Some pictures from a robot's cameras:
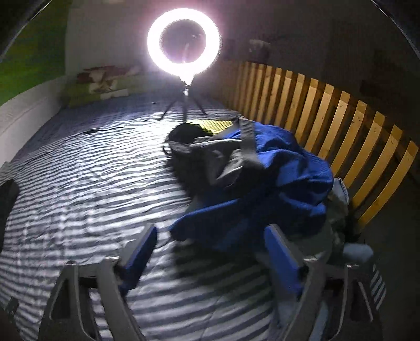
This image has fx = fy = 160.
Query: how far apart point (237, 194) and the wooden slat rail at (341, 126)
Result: 34.6 cm.
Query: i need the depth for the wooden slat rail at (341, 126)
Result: 29.4 cm.
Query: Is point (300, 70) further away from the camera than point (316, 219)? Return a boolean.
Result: True
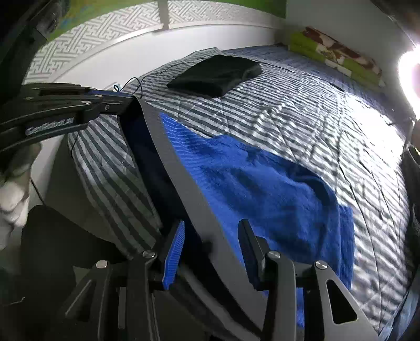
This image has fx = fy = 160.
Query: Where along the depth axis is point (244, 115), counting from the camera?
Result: 32.0 cm.
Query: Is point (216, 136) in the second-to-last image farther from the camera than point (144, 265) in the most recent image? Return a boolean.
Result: True
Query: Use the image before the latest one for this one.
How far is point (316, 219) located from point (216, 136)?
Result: 24.1 cm.
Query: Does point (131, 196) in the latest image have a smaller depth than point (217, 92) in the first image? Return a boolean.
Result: True
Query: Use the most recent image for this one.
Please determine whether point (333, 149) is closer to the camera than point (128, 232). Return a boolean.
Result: False
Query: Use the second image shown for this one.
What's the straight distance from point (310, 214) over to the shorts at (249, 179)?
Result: 9.7 cm.
